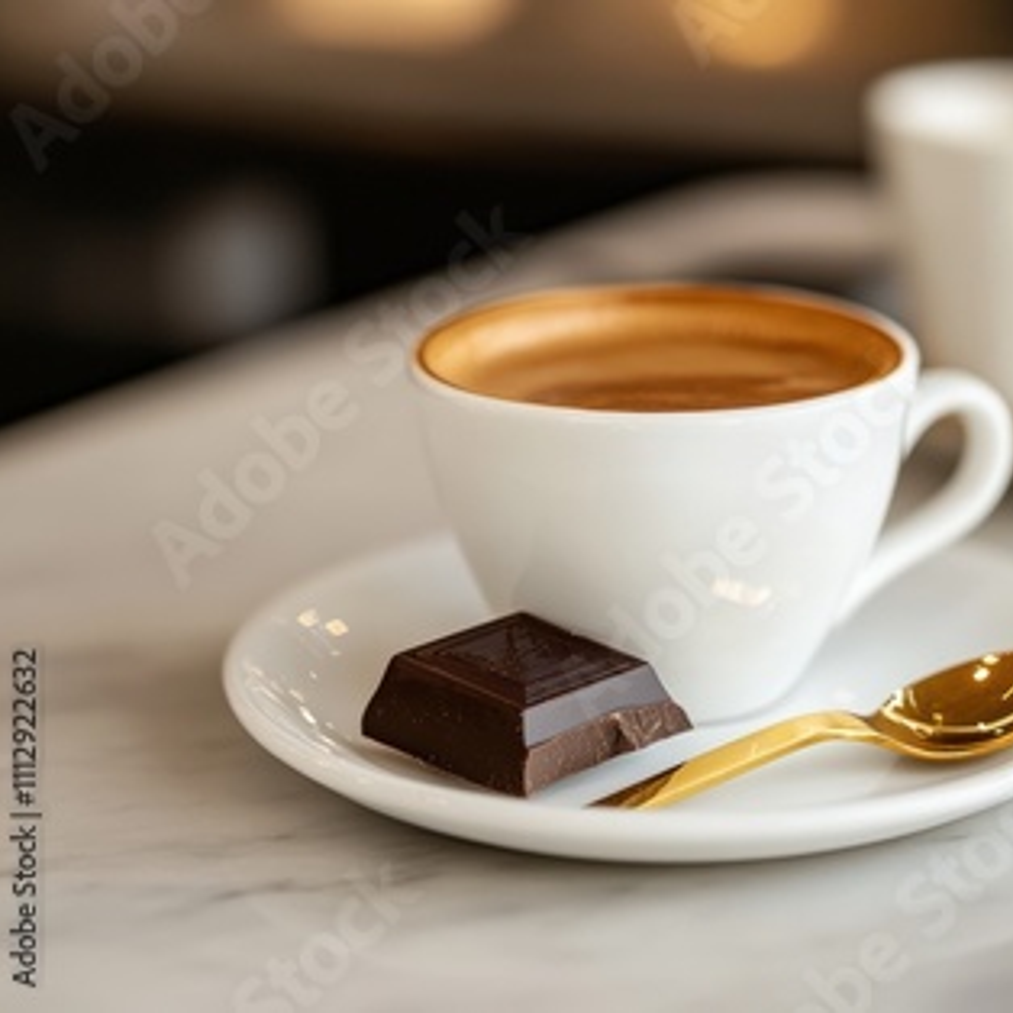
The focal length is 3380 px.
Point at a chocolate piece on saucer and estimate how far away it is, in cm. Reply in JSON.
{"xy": [517, 704], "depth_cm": 48.4}
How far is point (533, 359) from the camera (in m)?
0.56
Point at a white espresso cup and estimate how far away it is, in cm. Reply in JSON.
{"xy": [698, 472], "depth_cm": 50.7}
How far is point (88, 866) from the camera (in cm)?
48.7
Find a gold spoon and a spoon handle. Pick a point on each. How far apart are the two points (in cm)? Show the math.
Gold spoon: pixel (898, 727), depth: about 50.9 cm
Spoon handle: pixel (737, 759), depth: about 49.2 cm
Difference in the image plane: about 2.4 cm
Depth difference = 50.9 - 49.2 = 1.7 cm
Straight-line distance = sqrt(difference in the image plane^2 + depth difference^2) = sqrt(2.4^2 + 1.7^2) = 2.9 cm
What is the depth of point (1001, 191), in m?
0.64
